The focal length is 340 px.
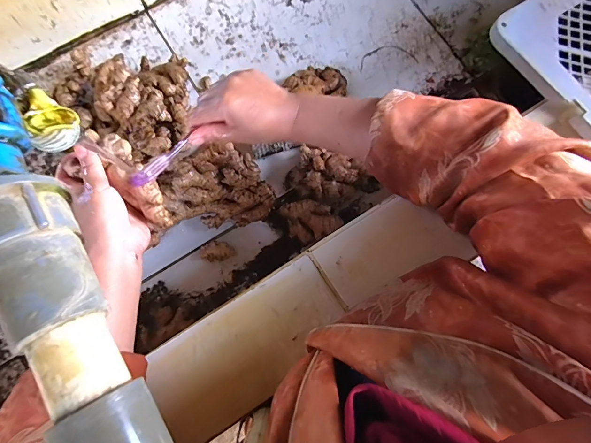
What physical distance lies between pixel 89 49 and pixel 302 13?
35.7 centimetres

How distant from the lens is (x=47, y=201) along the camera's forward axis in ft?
0.438

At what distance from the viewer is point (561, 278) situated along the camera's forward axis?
0.670ft

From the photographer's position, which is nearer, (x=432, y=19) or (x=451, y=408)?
(x=451, y=408)

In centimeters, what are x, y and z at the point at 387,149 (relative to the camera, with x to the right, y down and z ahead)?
(8.9, -6.9, 32.2)

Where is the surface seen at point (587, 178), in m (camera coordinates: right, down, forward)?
(0.209, -0.031, 0.240)

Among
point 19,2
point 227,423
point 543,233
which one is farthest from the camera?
point 19,2

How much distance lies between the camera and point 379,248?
0.353 meters

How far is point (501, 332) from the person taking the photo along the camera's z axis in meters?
0.199

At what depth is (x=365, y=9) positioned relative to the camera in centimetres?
57.6

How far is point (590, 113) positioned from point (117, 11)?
671 mm

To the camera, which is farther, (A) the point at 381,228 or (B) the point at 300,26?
(B) the point at 300,26

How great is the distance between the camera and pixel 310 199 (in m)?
0.508

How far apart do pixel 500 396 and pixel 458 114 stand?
0.231 m

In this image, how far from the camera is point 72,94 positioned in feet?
1.659

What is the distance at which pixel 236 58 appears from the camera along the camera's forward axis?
21.74 inches

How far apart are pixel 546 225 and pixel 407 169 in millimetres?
127

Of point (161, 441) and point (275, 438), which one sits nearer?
point (161, 441)

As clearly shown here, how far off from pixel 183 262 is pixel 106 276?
186mm

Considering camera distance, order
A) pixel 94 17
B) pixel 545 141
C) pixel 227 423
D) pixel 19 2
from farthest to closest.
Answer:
pixel 94 17 > pixel 19 2 > pixel 227 423 > pixel 545 141

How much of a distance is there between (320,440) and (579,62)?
483 millimetres

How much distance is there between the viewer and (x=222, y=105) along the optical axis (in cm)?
34.0

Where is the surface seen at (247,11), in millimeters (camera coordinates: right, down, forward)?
(-81, -356, 571)
